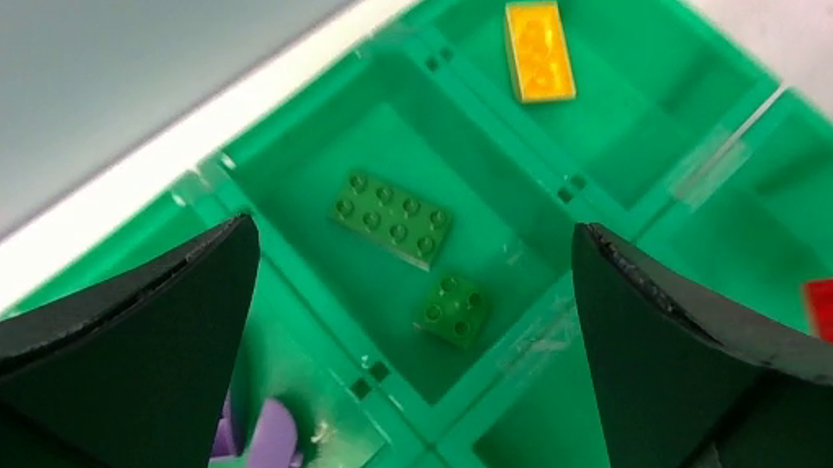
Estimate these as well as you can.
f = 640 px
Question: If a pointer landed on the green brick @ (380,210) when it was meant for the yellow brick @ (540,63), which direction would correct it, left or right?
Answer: right

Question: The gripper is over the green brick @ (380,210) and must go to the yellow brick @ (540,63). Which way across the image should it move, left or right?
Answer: right

